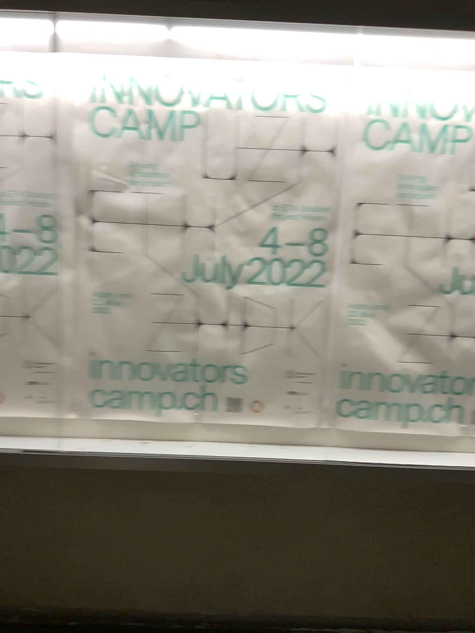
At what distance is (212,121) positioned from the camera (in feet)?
5.71

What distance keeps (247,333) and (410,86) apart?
0.97 m

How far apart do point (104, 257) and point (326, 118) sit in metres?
0.88

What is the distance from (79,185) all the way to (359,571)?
176 cm

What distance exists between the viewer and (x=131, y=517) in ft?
6.60

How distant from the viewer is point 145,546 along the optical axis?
80.0 inches

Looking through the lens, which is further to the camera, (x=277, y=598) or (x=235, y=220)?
(x=277, y=598)

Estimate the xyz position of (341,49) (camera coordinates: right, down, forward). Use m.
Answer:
(0.32, -0.78, 1.59)

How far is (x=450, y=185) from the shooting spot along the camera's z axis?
177cm

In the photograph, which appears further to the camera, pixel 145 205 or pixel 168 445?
pixel 168 445

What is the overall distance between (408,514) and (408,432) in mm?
341

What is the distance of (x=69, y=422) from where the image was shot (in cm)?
192

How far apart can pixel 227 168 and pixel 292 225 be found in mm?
288

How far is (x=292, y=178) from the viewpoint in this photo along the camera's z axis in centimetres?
177

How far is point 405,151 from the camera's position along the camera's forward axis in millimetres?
1748

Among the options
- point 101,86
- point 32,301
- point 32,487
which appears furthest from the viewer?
point 32,487

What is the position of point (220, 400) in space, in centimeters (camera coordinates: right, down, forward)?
(-6, 33, 190)

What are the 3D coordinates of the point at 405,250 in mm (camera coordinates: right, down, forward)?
(577, -204, 1802)

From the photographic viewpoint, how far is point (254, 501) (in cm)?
200

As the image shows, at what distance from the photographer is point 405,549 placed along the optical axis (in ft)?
6.64

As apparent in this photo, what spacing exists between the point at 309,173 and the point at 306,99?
236 mm

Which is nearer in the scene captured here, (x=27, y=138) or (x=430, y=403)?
(x=27, y=138)

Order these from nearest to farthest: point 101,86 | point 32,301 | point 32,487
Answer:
1. point 101,86
2. point 32,301
3. point 32,487
